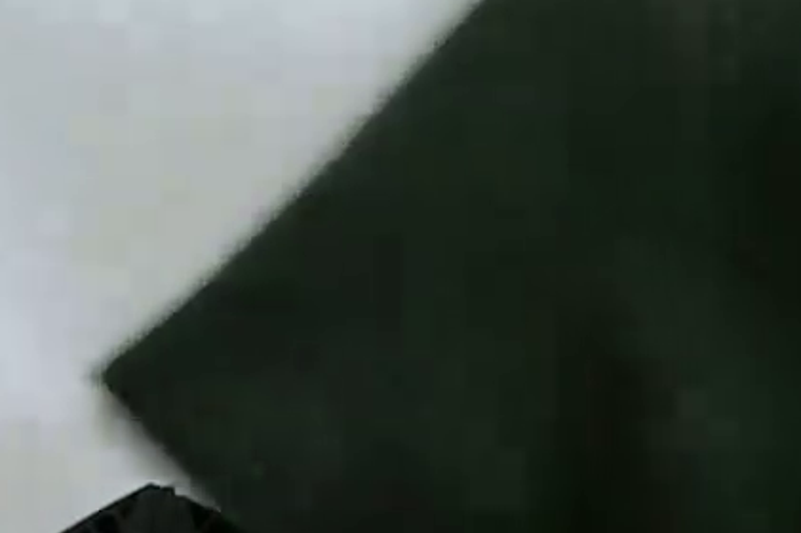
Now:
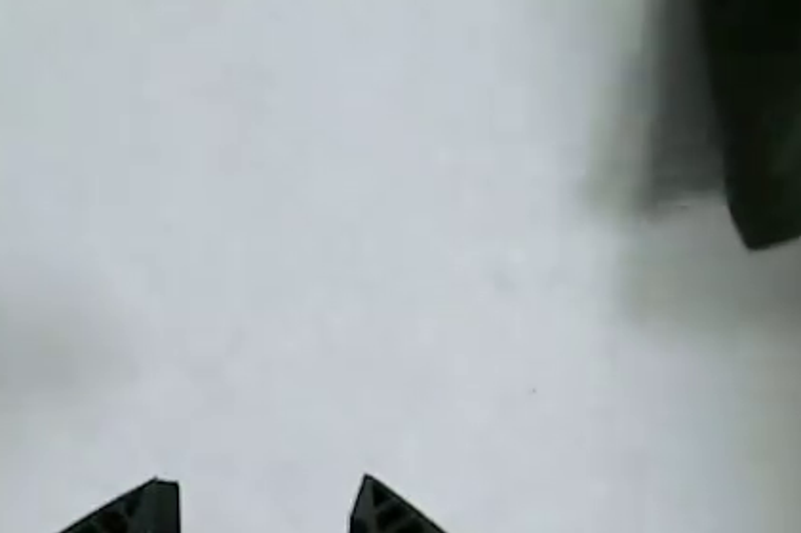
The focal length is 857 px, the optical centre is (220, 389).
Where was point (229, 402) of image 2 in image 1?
out of view
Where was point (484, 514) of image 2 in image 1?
out of view
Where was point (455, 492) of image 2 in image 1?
out of view
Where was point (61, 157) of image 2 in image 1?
out of view
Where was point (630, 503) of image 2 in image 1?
out of view
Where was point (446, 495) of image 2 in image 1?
out of view
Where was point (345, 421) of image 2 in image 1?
out of view
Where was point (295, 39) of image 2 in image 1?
out of view
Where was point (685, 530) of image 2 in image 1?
out of view
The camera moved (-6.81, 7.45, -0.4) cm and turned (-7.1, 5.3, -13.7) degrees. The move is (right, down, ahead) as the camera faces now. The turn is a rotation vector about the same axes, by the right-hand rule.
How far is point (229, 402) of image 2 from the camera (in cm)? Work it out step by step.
Same point in image 1: out of view, so can't triangulate
Estimated depth: about 19.2 cm
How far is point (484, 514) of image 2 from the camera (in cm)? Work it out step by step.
Same point in image 1: out of view, so can't triangulate
Estimated depth: about 19.6 cm
